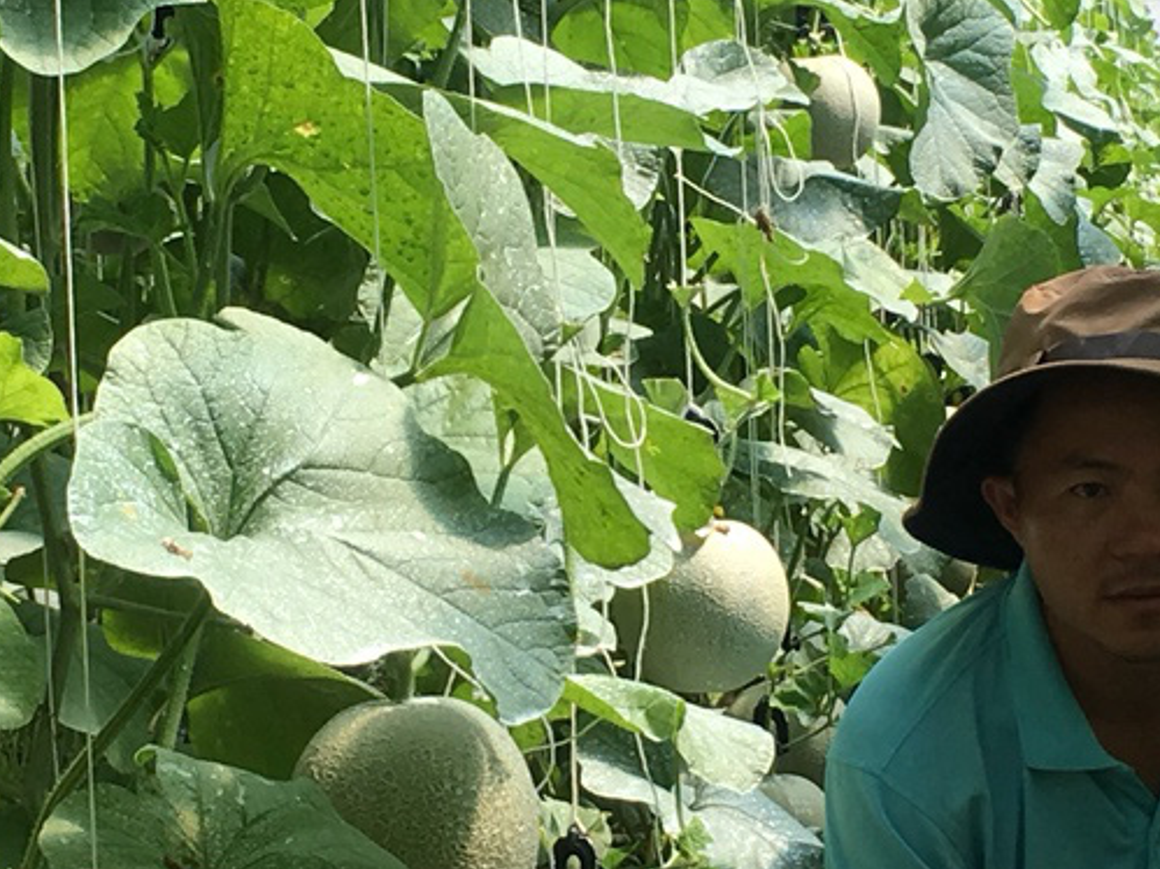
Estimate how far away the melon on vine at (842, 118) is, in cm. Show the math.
Edges: (840, 54), (840, 168)
Real size ≈ 13.6 cm
Size in the image = 168 - 54 = 114 px
Focal length ≈ 2820 px
Distance from the camera = focal length × real size / size in the image = 2820 × 13.6 / 114 = 336.4 cm
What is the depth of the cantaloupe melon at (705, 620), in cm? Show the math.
Edges: (714, 520), (714, 695)
Real size ≈ 14.9 cm
Size in the image = 695 - 520 = 175 px
Distance from the camera = focal length × real size / size in the image = 2820 × 14.9 / 175 = 240.1 cm
